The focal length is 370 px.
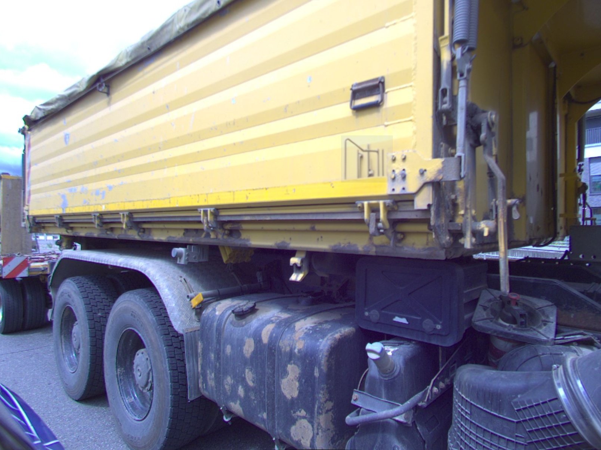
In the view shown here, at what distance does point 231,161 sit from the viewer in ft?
6.38

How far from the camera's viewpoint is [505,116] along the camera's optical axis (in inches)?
43.2

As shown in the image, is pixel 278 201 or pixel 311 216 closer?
pixel 311 216

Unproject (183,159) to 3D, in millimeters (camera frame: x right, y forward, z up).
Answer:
(-522, 1696, 287)

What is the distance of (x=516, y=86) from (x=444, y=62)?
12.6 inches

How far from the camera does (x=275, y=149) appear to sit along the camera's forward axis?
1.85m

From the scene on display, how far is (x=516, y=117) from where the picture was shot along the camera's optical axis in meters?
1.18

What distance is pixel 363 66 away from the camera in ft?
3.53

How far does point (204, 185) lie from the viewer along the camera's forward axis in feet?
6.48

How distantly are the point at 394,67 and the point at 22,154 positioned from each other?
4651mm

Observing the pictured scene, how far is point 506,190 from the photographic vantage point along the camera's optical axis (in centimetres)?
120

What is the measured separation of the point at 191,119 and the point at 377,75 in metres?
0.83

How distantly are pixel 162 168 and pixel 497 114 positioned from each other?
143 centimetres

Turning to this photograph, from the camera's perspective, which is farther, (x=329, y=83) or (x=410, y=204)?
(x=329, y=83)

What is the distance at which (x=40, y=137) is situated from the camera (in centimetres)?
380

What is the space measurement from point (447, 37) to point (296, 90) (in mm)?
607

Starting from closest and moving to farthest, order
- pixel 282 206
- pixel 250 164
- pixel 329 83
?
pixel 329 83, pixel 282 206, pixel 250 164

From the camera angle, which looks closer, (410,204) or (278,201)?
(410,204)

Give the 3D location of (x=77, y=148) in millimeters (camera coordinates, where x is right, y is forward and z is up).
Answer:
(-1729, 2991, 579)

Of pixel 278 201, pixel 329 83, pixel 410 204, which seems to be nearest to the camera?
pixel 410 204

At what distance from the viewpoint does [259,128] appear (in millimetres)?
1882

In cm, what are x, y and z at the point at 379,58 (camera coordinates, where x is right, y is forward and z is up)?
(23, 106, 46)

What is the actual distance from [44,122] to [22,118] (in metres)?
0.60
